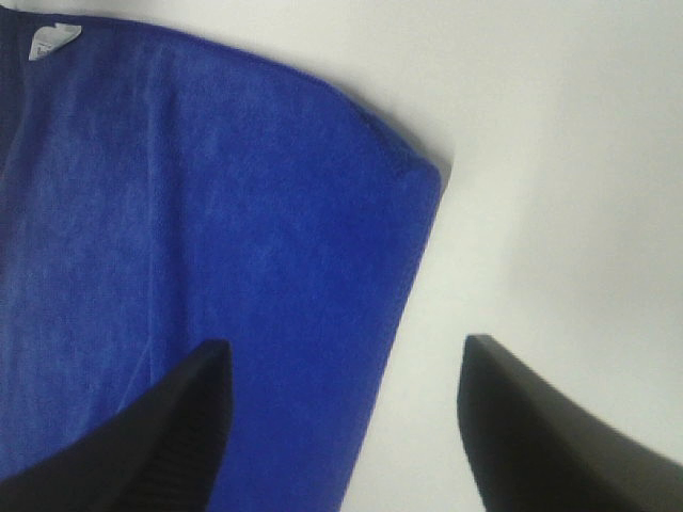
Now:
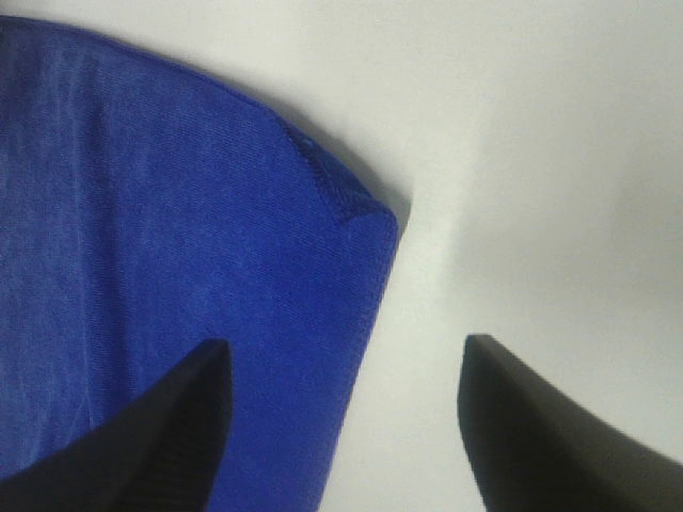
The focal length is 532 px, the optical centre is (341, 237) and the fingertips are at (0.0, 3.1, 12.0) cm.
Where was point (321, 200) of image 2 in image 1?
[374, 164]
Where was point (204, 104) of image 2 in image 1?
[271, 87]
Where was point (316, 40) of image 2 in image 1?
[373, 31]
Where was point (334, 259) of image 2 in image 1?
[384, 216]
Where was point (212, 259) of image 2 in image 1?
[273, 223]
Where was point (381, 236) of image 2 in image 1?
[426, 192]
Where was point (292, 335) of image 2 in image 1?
[343, 286]
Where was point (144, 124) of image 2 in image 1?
[215, 107]
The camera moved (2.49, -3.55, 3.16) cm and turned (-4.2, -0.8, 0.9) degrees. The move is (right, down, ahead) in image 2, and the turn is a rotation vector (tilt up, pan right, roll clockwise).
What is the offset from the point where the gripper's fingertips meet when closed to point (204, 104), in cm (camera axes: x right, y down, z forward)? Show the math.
Match in image 1: (271, 87)
Lens distortion: small
With the camera's turn undone = (271, 87) rotated by (4.2, 0.8, -0.9) degrees = (274, 45)
Disparity in x = 274 − 204 = 70 px
Pixels from centre = 274 − 341 = -67 px
Depth = (focal length × move right − pixels from centre × move ahead) / disparity = (532 × 2.49 − (-67) × 3.16) / 70 = (1324.68 − (-211.72)) / 70 = 1536.4 / 70 = 21.9 cm
Right of the camera = (x − centre x) × depth / focal length = (204 − 341) × 21.9 / 532 = -5.6 cm
Down from the camera = (y − centre y) × depth / focal length = (104 − 237) × 21.9 / 532 = -5.5 cm
From the fingertips = (right, down, depth) − fingertips = (-5.6, -5.5, 21.9) − (0.0, 3.1, 12.0) = (-5.6, -8.6, 9.9) cm
Between the fingers? no
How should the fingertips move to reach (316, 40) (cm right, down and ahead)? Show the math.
Match in image 1: (373, 31)
Lens distortion: small
With the camera's turn undone = (373, 31) rotated by (4.2, 0.8, -0.9) degrees = (378, -16)
Disparity in x = 378 − 316 = 62 px
Pixels from centre = 378 − 341 = 37 px
Depth = (focal length × move right − pixels from centre × move ahead) / disparity = (532 × 2.49 − 37 × 3.16) / 62 = (1324.68 − 116.92) / 62 = 1207.76 / 62 = 19.5 cm
Right of the camera = (x − centre x) × depth / focal length = (316 − 341) × 19.5 / 532 = -0.9 cm
Down from the camera = (y − centre y) × depth / focal length = (40 − 237) × 19.5 / 532 = -7.2 cm
From the fingertips = (right, down, depth) − fingertips = (-0.9, -7.2, 19.5) − (0.0, 3.1, 12.0) = (-0.9, -10.3, 7.5) cm
Between the fingers? no
